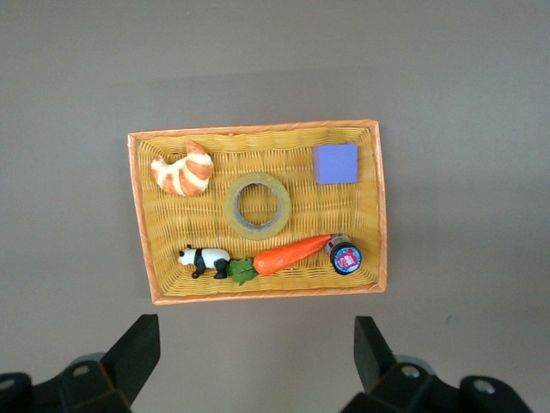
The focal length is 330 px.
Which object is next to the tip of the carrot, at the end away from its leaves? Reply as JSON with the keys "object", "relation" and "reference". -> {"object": "small dark jar", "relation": "next to", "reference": "tip of the carrot"}
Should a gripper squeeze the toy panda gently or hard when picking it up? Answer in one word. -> Gently
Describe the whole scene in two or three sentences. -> A rectangular yellow woven basket sits on a plain grey surface, seen from above. Inside it are a striped croissant-like item, a roll of tape, a purple-blue block, a panda figure, a carrot and a small dark jar. Two black gripper fingers show at the bottom of the view.
Checking: how far is the tray @ (x=141, y=207) from my camera right now in m? -> 0.537
how far is it pixel (x=298, y=329) to the tray @ (x=141, y=207)
Measure in m. -> 0.362
